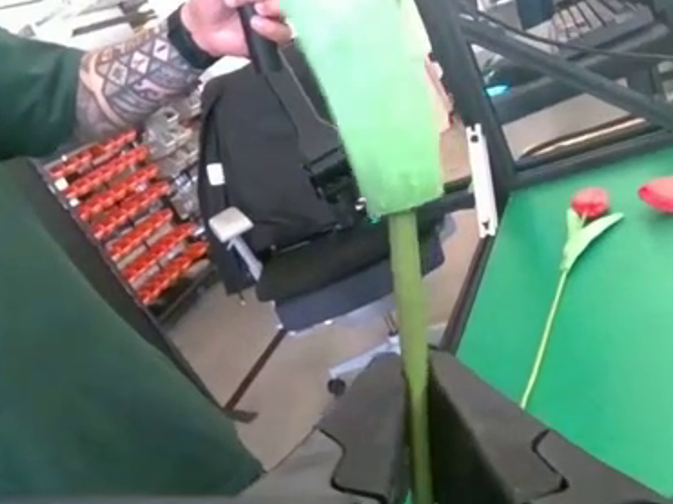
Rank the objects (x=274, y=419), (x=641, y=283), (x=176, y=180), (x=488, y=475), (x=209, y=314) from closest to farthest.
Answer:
(x=488, y=475) → (x=641, y=283) → (x=274, y=419) → (x=209, y=314) → (x=176, y=180)

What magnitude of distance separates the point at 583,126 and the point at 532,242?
355 millimetres

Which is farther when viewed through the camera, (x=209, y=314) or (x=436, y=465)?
(x=209, y=314)

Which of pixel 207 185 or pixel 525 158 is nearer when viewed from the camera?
pixel 525 158

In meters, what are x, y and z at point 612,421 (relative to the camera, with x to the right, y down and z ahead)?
(0.182, 0.112, 0.372)

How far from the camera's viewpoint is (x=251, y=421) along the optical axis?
231.3 centimetres

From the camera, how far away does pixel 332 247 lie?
1766mm

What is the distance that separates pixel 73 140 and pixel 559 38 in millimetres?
881

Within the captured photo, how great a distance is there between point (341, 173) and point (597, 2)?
74.2 cm

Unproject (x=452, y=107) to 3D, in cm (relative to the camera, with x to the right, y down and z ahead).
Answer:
(15.3, -18.8, 77.0)

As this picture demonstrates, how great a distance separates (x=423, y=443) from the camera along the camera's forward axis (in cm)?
9.0

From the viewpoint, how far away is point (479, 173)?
2.457ft

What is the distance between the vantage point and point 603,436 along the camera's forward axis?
366 mm

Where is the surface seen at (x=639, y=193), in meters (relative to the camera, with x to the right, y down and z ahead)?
(0.310, -0.060, 0.588)

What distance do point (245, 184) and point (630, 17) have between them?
1200mm

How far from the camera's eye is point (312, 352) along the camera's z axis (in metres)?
2.592

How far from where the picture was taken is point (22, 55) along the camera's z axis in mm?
567

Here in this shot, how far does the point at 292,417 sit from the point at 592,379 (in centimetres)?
189.1

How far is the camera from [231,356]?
300.8cm

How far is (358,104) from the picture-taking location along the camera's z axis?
0.291 feet

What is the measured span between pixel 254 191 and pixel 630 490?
183.2 cm

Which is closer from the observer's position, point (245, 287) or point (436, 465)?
point (436, 465)

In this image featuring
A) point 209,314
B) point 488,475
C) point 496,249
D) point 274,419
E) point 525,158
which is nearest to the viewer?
point 488,475
